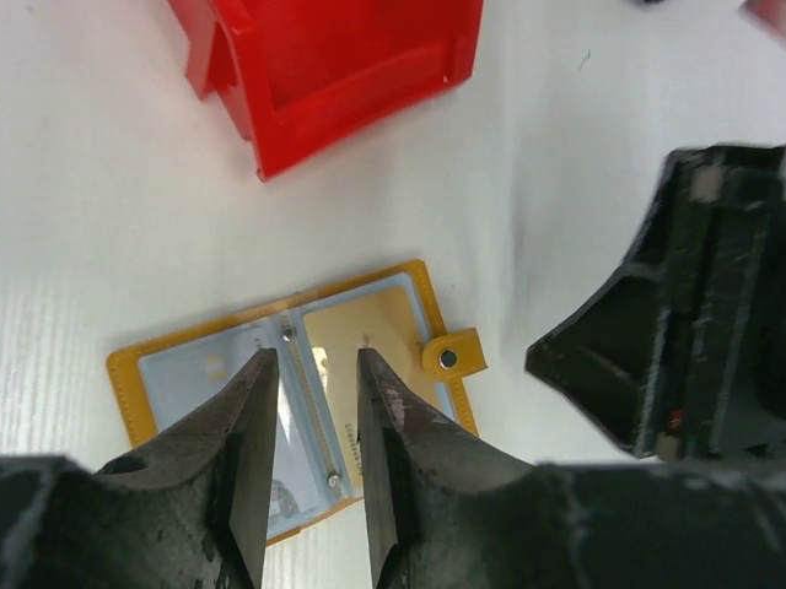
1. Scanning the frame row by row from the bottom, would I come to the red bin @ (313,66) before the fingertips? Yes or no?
no
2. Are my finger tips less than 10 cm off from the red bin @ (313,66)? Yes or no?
no
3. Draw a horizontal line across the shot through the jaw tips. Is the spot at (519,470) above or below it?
below
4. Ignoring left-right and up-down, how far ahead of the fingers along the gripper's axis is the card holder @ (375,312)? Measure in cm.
7.7 cm
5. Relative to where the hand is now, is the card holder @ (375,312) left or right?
right
